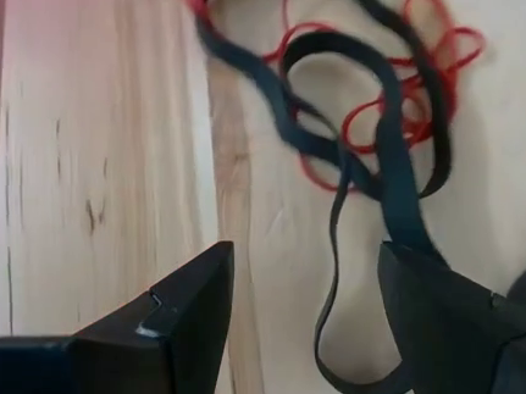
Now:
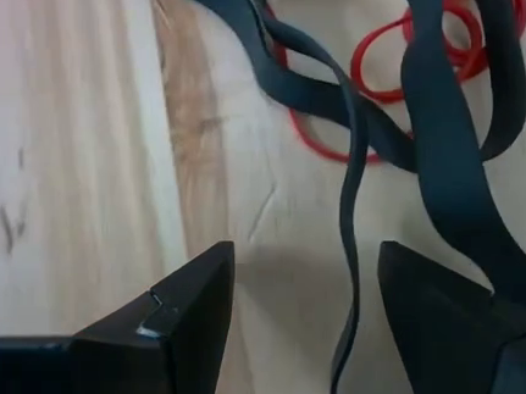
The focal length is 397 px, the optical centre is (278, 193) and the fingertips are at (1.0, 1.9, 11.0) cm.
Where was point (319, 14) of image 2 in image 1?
[322, 90]
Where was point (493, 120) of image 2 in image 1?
[434, 170]
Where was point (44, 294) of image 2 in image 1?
[114, 268]
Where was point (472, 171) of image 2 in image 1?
[417, 203]
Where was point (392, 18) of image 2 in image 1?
[370, 99]
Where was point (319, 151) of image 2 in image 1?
[316, 182]
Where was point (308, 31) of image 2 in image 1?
[313, 101]
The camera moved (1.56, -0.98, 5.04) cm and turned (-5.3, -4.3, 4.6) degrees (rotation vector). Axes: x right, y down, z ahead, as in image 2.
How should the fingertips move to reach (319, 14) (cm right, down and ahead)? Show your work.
Match in image 1: (322, 90)
Lens distortion: small
Corrected for the turn = (322, 90) rotated by (5.3, 4.3, -4.6) degrees = (344, 44)
Shift in y = 44 - 14 = 30 px
Pixels from centre = 44 - 193 = -149 px
Depth = (focal length * move down - pixels from centre * move ahead) / shift = (397 * (-0.98) - (-149) * 5.04) / 30 = (-389.06 - (-750.96)) / 30 = 361.9 / 30 = 12.1 cm
Right of the camera = (x - centre x) * depth / focal length = (319 - 278) * 12.1 / 397 = 1.2 cm
Down from the camera = (y - centre y) * depth / focal length = (14 - 193) * 12.1 / 397 = -5.5 cm
Offset = (right, down, depth) - fingertips = (1.2, -5.5, 12.1) - (1.0, 1.9, 11.0) = (0.2, -7.4, 1.1) cm
If I closed now, would that point be between the fingertips? no
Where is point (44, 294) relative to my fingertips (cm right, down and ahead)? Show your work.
Match in image 1: (114, 268)
Lens distortion: small
Corrected for the turn = (114, 268) rotated by (5.3, 4.3, -4.6) degrees = (155, 240)
Shift in x = 155 - 44 = 111 px
Pixels from centre = 155 - 278 = -123 px
Depth = (focal length * move right - pixels from centre * move ahead) / shift = (397 * 1.56 - (-123) * 5.04) / 111 = (619.32 - (-619.92)) / 111 = 1239.24 / 111 = 11.2 cm
Right of the camera = (x - centre x) * depth / focal length = (44 - 278) * 11.2 / 397 = -6.6 cm
Down from the camera = (y - centre y) * depth / focal length = (294 - 193) * 11.2 / 397 = 2.8 cm
Offset = (right, down, depth) - fingertips = (-6.6, 2.8, 11.2) - (1.0, 1.9, 11.0) = (-7.6, 0.9, 0.2) cm
If I closed now, would that point be between the fingertips? no
